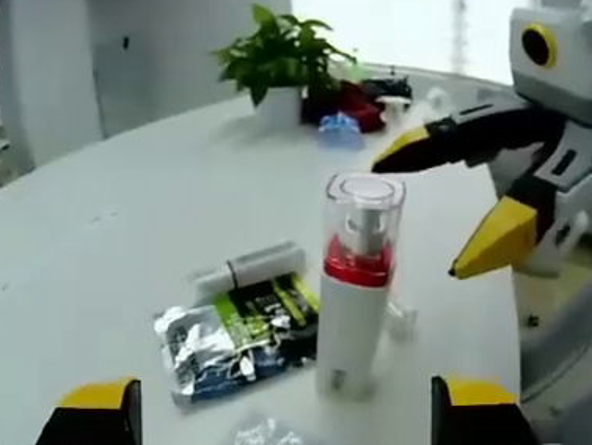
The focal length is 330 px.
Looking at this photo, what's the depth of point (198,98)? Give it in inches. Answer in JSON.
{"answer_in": 99.8}
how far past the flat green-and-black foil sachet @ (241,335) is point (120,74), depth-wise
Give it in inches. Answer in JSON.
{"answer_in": 92.3}
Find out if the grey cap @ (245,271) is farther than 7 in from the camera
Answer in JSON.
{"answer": true}
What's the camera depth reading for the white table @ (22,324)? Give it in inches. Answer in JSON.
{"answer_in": 10.6}
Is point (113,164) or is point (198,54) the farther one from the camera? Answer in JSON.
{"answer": "point (198,54)"}
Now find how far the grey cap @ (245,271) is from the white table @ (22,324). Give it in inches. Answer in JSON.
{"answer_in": 10.8}
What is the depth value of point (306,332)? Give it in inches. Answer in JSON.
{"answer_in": 11.3}
